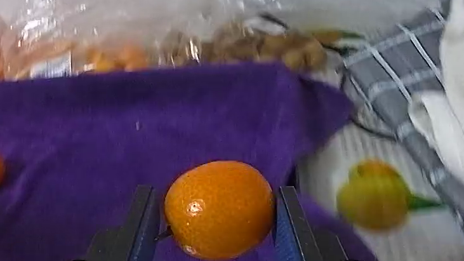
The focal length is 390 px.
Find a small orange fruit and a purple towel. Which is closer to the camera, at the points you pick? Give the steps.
Small orange fruit: pixel (219, 208), depth ≈ 10.4 cm
Purple towel: pixel (75, 142), depth ≈ 32.1 cm
Depths: 10.4 < 32.1
Closer to the camera: small orange fruit
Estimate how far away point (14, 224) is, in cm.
25.1
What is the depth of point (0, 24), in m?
0.421
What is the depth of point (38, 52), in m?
0.392
